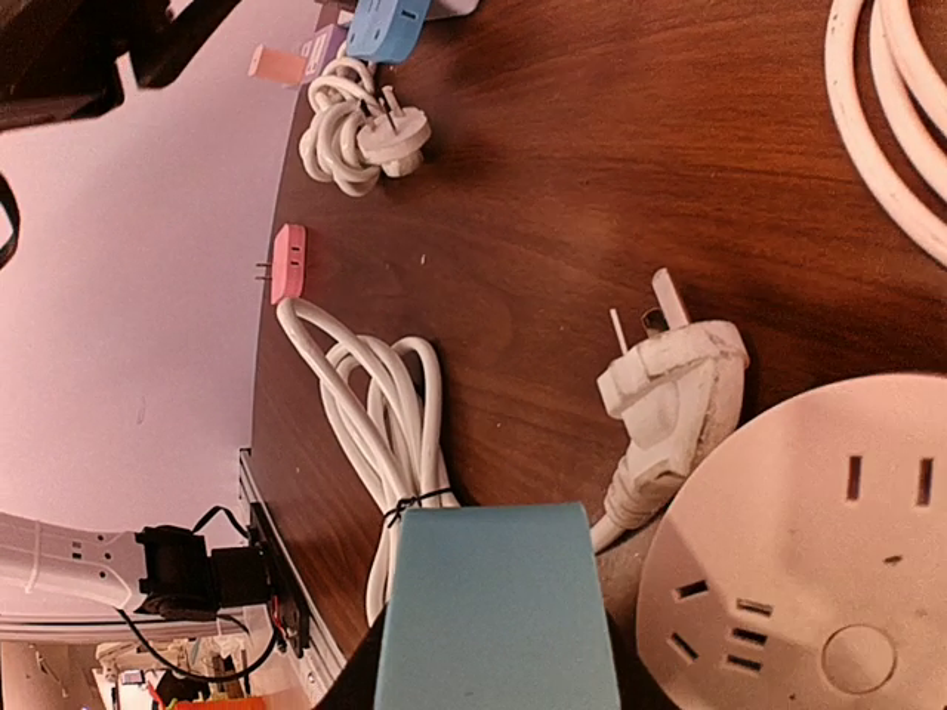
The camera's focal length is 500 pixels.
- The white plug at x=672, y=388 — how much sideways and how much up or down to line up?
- About 0.039 meters to the right and 0.039 meters up.
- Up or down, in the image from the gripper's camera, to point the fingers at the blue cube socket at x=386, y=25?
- Up from the camera's view.
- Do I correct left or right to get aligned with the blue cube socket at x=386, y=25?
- left
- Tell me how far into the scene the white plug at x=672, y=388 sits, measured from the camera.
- Around 0.102 meters.
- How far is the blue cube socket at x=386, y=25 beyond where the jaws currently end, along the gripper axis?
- 0.176 meters from the fingertips.
